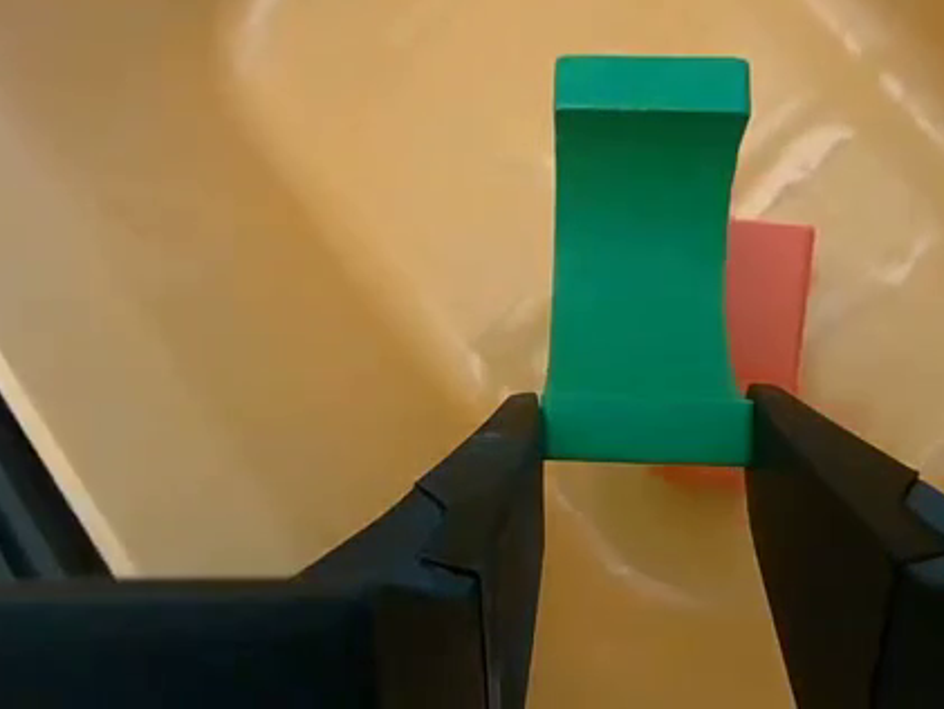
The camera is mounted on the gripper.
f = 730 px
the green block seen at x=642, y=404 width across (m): 0.027
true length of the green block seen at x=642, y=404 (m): 0.059
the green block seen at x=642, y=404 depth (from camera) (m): 0.102
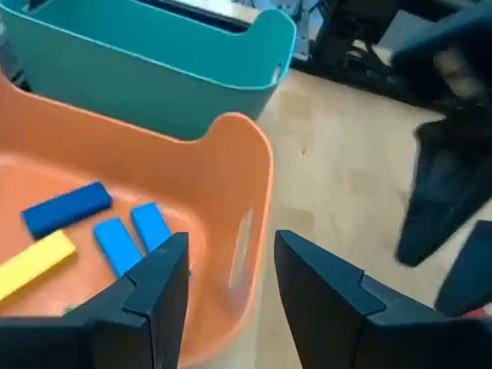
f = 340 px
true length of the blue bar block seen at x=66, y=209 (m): 0.069
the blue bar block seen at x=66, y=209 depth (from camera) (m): 0.288
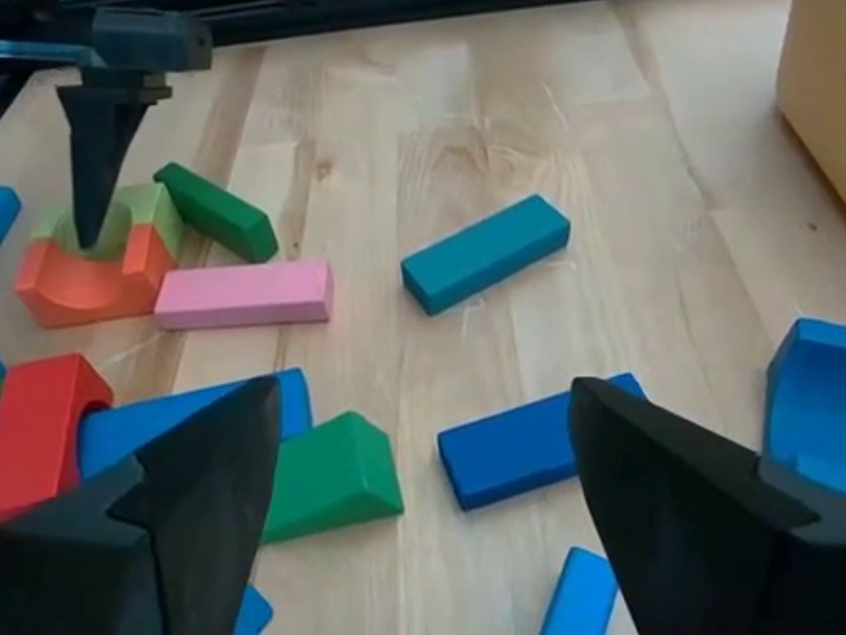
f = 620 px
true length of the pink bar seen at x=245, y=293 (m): 0.078
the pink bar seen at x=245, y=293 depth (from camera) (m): 0.265
